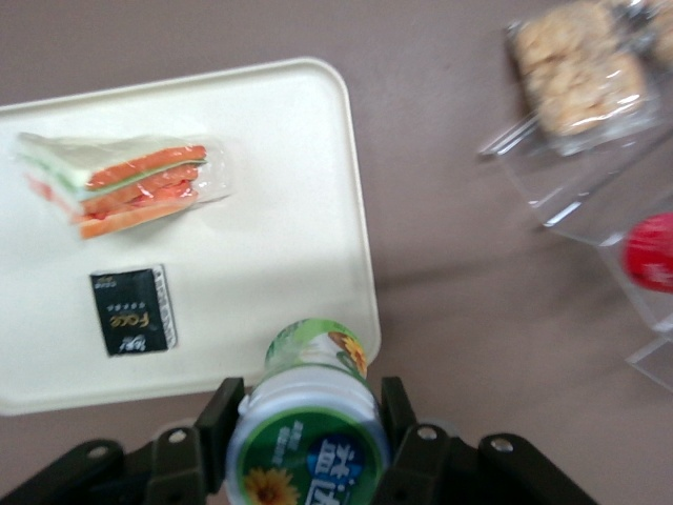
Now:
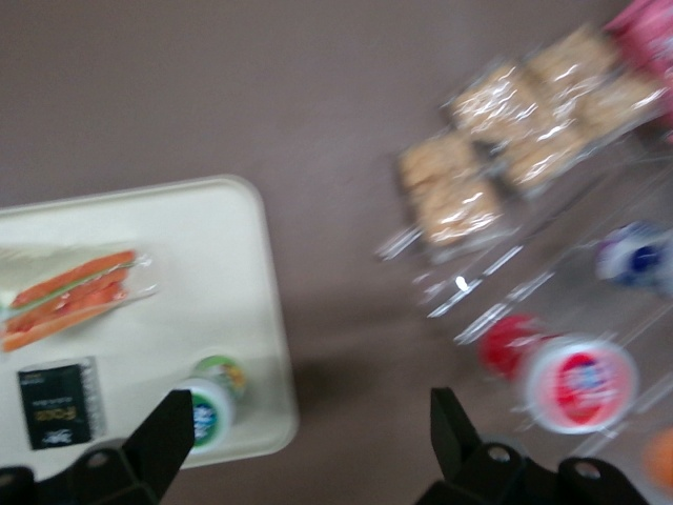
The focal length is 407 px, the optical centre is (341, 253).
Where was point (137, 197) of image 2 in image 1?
[207, 84]
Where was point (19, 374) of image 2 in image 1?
[91, 277]
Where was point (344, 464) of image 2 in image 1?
[429, 388]
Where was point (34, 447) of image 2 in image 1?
[110, 353]
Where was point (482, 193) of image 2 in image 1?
[626, 69]
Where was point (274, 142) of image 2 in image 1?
[364, 17]
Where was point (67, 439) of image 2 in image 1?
[141, 346]
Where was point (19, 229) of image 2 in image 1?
[82, 121]
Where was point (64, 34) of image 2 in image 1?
out of view
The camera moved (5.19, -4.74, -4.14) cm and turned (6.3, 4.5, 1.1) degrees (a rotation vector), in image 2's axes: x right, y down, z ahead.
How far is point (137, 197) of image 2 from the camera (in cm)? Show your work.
Same point in image 1: (207, 84)
Lens distortion: small
With the camera's turn undone = (207, 84) rotated by (-6.3, -4.5, -1.1) degrees = (174, 133)
Parallax in y = 133 - 197 = -64 px
Pixels from centre = 133 - 253 = -120 px
Depth = (focal length · move down - pixels from centre · move ahead) / parallax = (407 · (-4.74) - (-120) · (-4.14)) / (-64) = (-1929.18 - 496.8) / (-64) = -2425.98 / (-64) = 37.9 cm
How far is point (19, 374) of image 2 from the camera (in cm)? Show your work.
Same point in image 1: (91, 277)
Lens distortion: small
With the camera's turn undone = (91, 277) rotated by (-6.3, -4.5, -1.1) degrees = (42, 330)
Parallax in y = 330 - 374 = -44 px
Pixels from centre = 330 - 253 = 77 px
Depth = (focal length · move down - pixels from centre · move ahead) / parallax = (407 · (-4.74) - 77 · (-4.14)) / (-44) = (-1929.18 - (-318.78)) / (-44) = -1610.4 / (-44) = 36.6 cm
